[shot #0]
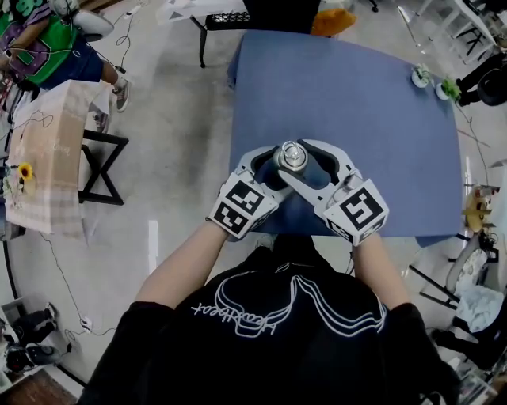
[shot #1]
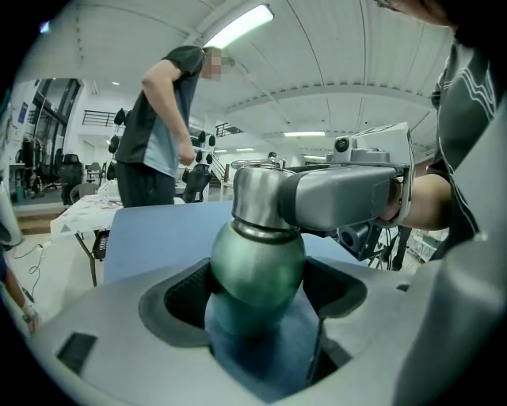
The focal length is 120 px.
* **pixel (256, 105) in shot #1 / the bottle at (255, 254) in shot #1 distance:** 3.2 meters
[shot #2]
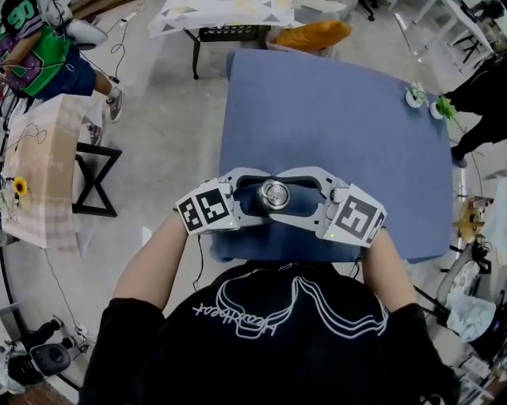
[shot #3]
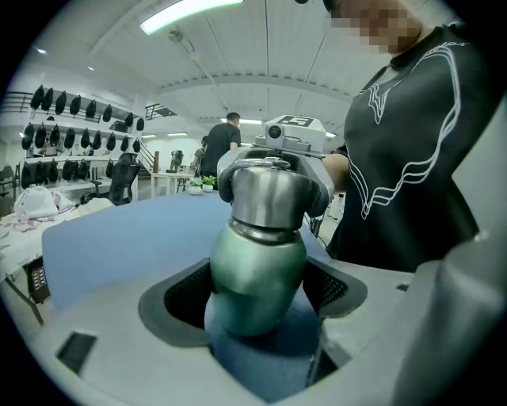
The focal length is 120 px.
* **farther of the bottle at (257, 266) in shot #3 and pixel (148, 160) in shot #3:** pixel (148, 160) in shot #3
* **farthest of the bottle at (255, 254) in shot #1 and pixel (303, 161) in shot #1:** pixel (303, 161) in shot #1
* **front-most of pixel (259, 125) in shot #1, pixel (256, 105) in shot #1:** pixel (256, 105) in shot #1
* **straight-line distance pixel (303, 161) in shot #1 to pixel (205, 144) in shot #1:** 4.1 meters
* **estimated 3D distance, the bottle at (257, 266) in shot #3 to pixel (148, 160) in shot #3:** 6.9 meters
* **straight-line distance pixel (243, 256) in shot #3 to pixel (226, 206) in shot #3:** 0.4 meters
